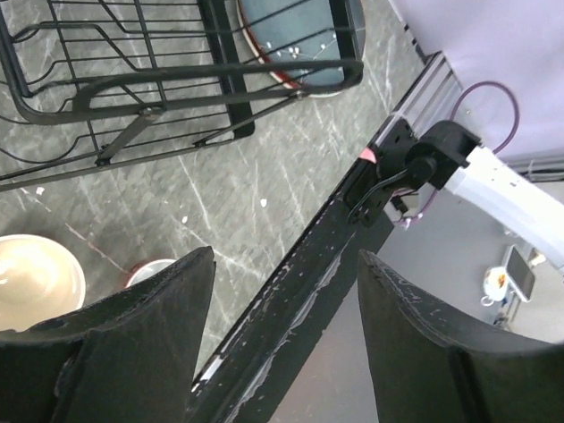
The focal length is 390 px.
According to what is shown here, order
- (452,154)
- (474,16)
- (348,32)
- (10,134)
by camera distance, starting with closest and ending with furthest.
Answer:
(348,32), (10,134), (452,154), (474,16)

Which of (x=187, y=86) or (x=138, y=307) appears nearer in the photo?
(x=138, y=307)

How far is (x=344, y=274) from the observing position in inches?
22.60

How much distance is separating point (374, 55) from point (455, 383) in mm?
652

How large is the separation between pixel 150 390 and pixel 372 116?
0.594 m

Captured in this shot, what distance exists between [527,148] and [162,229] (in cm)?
73.8

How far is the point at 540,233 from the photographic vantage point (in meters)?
0.468

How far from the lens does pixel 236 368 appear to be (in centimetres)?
47.9

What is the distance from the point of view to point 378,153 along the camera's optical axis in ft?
2.026

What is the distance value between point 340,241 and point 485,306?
43.6 cm

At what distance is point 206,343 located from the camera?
1.507ft

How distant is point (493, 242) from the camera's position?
0.812m

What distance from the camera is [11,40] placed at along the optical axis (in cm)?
15.8

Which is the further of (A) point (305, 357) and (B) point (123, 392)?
(A) point (305, 357)

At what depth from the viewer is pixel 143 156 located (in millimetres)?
422

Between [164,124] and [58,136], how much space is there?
10.6cm

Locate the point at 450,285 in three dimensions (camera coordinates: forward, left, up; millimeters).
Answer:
(721, -322, -142)

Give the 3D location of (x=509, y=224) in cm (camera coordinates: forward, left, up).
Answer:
(49.3, -30.0, -1.7)

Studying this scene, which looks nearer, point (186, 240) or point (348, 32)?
point (348, 32)

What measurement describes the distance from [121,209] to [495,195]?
0.451m

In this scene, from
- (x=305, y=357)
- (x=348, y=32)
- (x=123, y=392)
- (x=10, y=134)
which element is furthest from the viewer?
(x=305, y=357)

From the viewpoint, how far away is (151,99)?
43.3 centimetres

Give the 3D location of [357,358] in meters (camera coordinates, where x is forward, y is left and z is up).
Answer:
(0.584, -0.116, -0.225)
